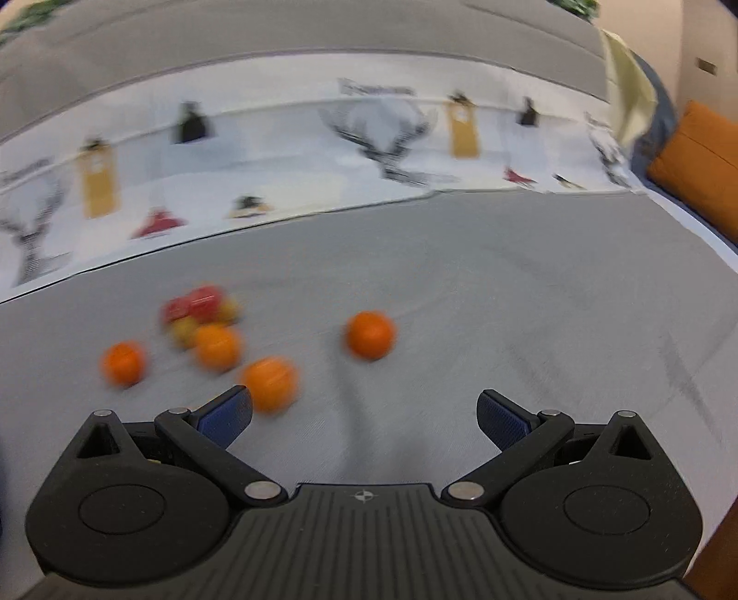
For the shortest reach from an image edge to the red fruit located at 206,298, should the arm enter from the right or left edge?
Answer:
Left.
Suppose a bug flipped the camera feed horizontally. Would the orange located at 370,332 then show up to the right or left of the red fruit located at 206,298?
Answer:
Left.
